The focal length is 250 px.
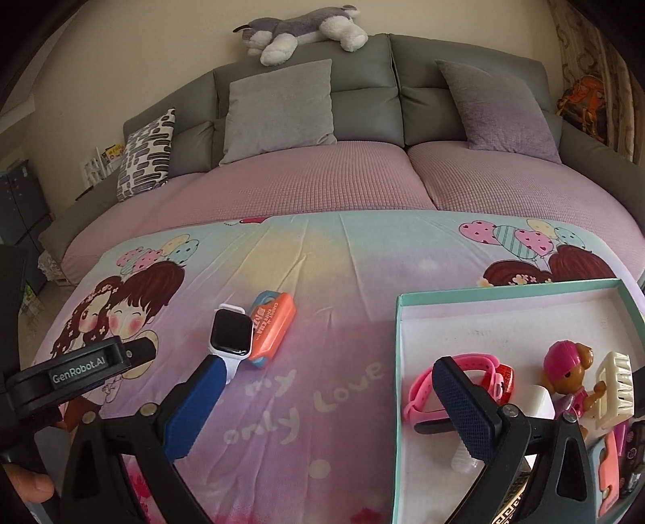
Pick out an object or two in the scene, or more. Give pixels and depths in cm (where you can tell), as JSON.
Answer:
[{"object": "cloth-covered table", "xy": [323, 355], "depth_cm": 19.1}, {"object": "orange case", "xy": [272, 325], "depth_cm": 19.9}, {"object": "tray", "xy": [401, 363]}]

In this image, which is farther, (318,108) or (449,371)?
(318,108)

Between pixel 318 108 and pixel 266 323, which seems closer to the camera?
pixel 266 323

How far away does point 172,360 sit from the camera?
20.3cm

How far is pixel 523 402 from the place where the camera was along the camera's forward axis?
0.121 metres

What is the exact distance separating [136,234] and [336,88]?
835mm

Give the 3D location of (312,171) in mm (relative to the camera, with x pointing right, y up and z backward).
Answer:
(-32, 252, -510)

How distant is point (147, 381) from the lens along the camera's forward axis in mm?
187

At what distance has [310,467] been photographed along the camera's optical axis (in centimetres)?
12.9

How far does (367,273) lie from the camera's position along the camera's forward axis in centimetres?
24.6

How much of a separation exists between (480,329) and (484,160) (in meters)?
0.537

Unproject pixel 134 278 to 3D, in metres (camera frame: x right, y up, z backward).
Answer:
(-0.307, 0.010, -0.308)

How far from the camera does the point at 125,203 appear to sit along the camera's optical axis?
80.5 centimetres

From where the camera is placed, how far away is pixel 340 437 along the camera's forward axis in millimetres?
142

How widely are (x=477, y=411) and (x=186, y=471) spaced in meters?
0.196

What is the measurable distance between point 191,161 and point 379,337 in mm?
1124

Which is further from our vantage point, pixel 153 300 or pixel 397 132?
pixel 397 132

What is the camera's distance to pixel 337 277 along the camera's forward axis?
0.250 m
